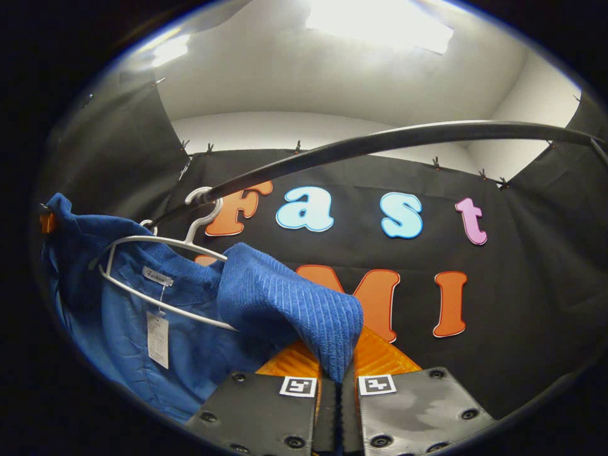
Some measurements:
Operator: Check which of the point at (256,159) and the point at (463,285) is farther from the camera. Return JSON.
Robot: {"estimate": "point at (256,159)"}
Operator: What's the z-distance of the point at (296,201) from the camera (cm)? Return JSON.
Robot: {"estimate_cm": 86.3}
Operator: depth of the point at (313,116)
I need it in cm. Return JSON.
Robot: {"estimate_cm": 209.5}
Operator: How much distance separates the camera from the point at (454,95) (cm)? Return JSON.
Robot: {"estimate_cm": 134.1}
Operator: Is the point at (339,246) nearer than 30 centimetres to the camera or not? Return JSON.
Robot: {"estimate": false}
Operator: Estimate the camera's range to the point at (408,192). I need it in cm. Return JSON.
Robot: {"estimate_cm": 83.9}
